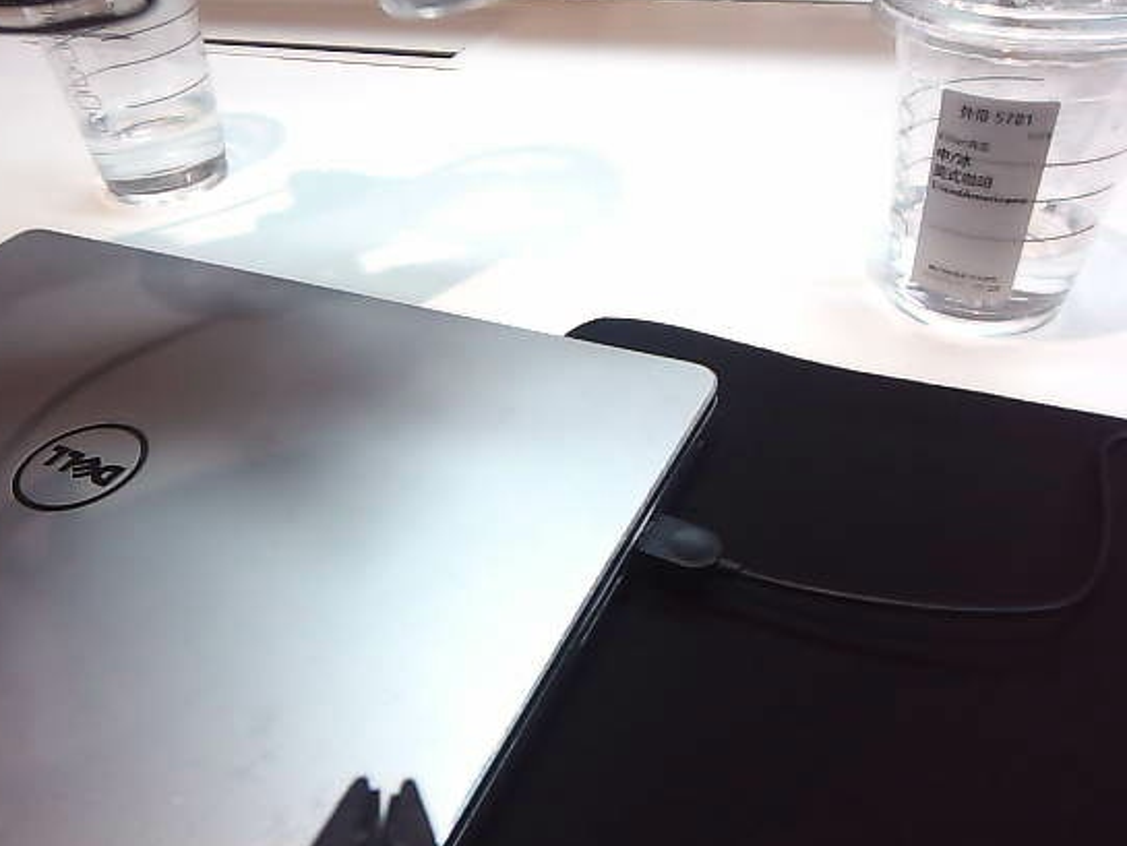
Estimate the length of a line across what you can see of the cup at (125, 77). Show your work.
Physical size ≈ 6.8 cm
Edge pixels: (64, 92), (205, 59)
Size in pixels = √((205 − 64)² + (92 − 59)²) = 145 px
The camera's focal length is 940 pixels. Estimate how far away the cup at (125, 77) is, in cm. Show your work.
Depth = focal length × physical size / size in pixels = 940 × 6.8 / 145 = 44.1 cm
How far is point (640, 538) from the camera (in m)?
0.243
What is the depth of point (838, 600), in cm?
23.5
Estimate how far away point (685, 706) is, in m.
0.216
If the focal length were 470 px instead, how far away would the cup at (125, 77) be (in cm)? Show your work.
Depth = focal length × physical size / size in pixels = 470 × 6.8 / 145 = 22.0 cm
